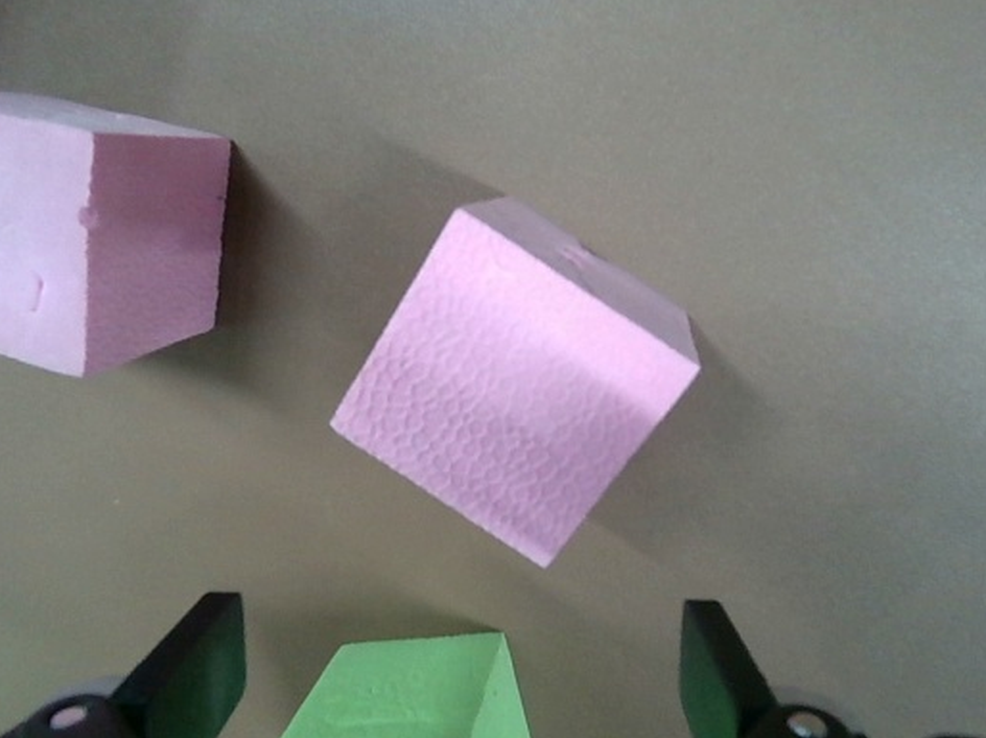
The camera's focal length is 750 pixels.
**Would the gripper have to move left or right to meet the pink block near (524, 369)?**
Right

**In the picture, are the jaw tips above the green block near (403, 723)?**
Yes

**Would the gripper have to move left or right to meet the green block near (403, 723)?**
Left

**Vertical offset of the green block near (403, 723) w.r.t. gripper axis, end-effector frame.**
Down: 4.9 cm

